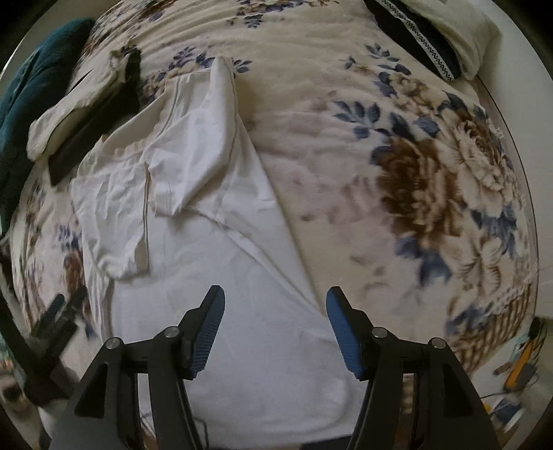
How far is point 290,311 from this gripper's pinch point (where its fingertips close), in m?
0.137

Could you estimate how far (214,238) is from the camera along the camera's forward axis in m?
0.266

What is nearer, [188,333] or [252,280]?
[188,333]

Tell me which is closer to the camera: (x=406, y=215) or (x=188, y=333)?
(x=188, y=333)

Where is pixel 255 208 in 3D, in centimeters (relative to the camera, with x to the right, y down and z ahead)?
(-2.5, -2.9, 25.6)

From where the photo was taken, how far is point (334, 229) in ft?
0.830

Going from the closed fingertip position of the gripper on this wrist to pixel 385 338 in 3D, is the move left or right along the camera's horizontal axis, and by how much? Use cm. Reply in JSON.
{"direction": "right", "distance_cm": 4.0}

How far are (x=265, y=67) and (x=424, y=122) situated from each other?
0.896 ft

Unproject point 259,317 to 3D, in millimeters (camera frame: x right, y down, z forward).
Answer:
(-22, 108, 255)

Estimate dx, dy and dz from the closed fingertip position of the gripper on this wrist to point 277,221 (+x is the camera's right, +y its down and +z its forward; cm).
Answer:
(0.0, -5.0, 12.4)

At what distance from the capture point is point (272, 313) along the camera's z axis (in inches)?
9.98

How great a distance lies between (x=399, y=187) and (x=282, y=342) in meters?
0.259

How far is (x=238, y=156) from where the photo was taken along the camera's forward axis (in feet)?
0.848

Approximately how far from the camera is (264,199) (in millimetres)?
255

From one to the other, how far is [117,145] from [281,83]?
307mm

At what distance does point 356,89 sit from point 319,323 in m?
0.341

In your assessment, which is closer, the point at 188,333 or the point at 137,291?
the point at 188,333

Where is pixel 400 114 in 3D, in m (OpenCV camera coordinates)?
(0.190, -0.181, 0.247)

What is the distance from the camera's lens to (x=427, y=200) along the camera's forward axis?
0.791ft

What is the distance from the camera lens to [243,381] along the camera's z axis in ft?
0.841

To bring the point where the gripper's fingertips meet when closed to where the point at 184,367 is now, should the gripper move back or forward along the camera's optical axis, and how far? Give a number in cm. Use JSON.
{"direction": "back", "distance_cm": 7.2}

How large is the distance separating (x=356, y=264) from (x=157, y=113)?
38.7 centimetres

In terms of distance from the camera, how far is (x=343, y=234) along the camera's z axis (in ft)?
0.826

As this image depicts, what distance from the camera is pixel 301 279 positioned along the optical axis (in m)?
0.248

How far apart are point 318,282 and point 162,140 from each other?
1.036ft
